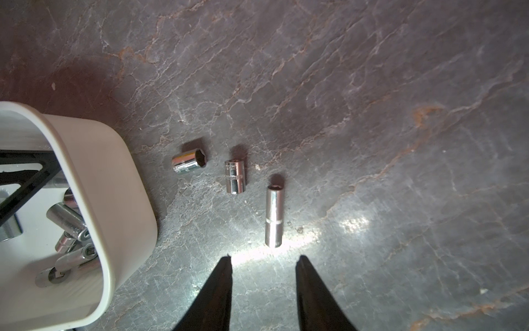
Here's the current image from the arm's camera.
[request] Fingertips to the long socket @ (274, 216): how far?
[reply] Around 0.060 metres, I'd say.
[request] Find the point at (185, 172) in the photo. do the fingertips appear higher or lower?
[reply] In the photo, the fingertips appear lower than the point at (185, 172).
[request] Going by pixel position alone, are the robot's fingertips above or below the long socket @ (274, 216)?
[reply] The robot's fingertips appear below the long socket @ (274, 216) in the shot.
